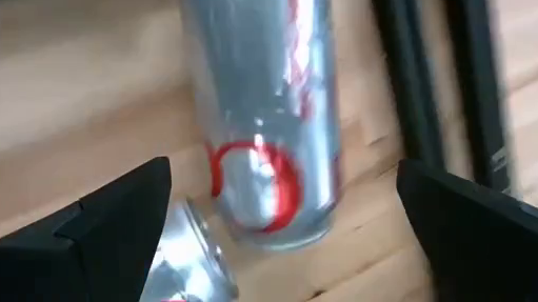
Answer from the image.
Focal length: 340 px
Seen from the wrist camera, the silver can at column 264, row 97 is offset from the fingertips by 9 mm left.
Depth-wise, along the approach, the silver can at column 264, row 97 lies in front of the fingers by 41 mm.
